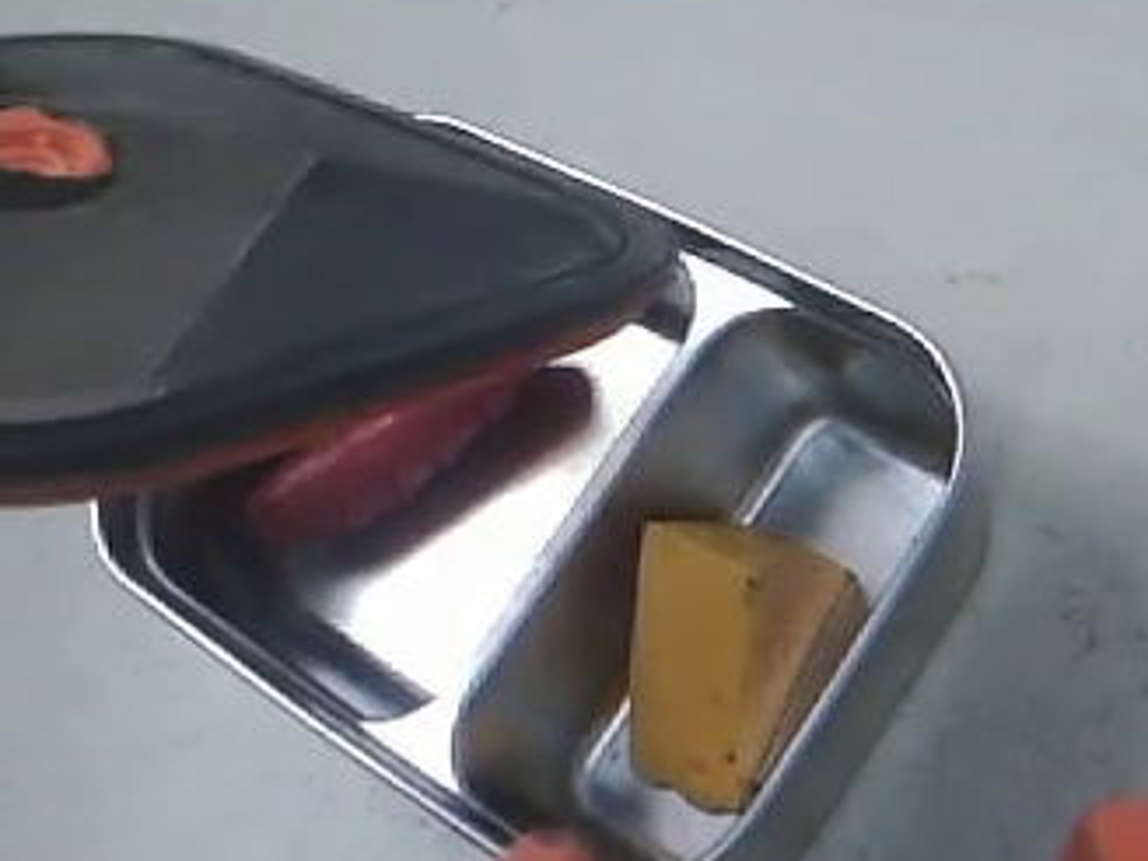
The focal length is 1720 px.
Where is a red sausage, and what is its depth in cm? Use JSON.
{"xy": [376, 460], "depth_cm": 48.7}
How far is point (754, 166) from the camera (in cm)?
51.1
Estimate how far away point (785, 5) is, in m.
0.533
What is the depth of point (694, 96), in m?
0.531
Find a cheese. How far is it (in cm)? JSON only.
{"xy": [750, 617], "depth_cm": 40.6}
